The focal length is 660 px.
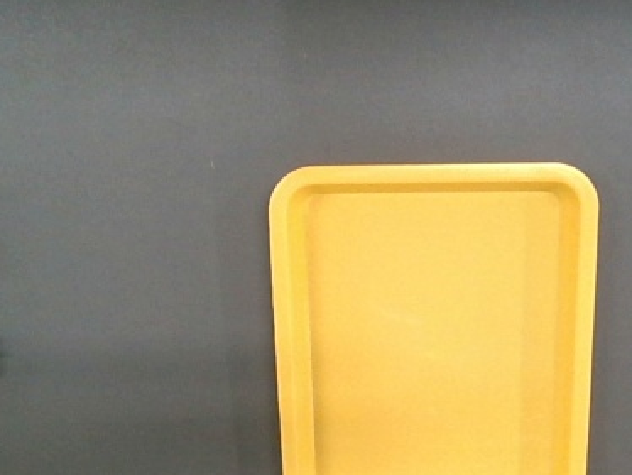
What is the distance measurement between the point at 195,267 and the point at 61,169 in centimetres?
14.1

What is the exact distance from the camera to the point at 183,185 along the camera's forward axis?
58.0 cm

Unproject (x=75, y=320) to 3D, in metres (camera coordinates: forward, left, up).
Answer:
(0.608, 0.215, -0.076)

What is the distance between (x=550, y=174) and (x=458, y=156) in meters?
0.077

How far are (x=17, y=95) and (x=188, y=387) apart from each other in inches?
11.41

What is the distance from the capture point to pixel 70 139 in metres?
0.589

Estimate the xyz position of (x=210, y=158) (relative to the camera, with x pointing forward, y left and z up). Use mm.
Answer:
(574, 88, 66)

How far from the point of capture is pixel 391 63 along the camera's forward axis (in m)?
0.545

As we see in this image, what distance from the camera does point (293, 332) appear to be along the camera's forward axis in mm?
557

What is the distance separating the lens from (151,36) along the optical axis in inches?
22.42

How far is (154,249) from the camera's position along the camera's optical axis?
23.23 inches

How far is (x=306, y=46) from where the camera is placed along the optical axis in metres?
0.553

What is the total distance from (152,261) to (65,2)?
22.3 centimetres

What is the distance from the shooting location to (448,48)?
0.538 metres

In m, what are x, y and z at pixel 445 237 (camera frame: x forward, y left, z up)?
(0.553, -0.111, 0.000)

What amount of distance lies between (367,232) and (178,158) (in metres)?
0.173

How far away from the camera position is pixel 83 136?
587mm

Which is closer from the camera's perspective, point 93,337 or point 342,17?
point 342,17

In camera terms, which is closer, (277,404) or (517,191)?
(517,191)

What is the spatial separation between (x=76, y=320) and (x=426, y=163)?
342 mm

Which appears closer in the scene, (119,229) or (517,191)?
(517,191)
